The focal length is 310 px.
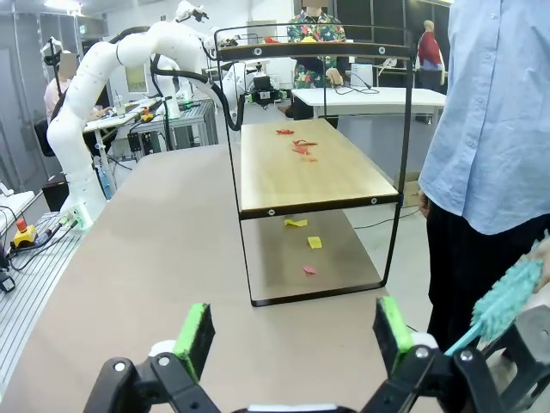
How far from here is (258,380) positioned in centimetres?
32.3

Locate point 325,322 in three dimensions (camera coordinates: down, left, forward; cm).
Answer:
(13.7, -7.6, 38.4)

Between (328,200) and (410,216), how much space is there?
1.921 meters

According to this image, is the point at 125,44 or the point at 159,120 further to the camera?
the point at 159,120

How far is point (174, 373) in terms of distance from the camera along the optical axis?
8.7 centimetres

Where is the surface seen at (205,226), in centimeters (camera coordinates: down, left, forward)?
(2.4, 12.9, 65.6)

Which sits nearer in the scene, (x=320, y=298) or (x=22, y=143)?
(x=320, y=298)

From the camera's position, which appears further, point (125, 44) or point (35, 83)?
point (35, 83)

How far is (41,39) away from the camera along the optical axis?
2.727 m

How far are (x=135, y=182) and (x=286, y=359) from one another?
2.718ft

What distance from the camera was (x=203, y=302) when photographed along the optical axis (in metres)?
0.456

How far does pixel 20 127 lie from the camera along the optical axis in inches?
103.41

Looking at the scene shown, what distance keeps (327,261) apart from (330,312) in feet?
0.362

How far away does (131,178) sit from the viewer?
1027 millimetres

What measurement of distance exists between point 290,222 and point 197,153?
0.646m

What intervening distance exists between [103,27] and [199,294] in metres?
5.365

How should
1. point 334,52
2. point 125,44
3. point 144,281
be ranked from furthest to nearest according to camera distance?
point 125,44
point 144,281
point 334,52

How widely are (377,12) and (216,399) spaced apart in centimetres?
423.0

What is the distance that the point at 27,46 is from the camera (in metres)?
2.498

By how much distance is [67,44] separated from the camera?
328.0 cm

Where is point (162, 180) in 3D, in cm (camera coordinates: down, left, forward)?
(-11.1, 32.7, 95.2)

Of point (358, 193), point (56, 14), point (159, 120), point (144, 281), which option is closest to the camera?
point (358, 193)

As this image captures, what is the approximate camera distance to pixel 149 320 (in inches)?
17.19
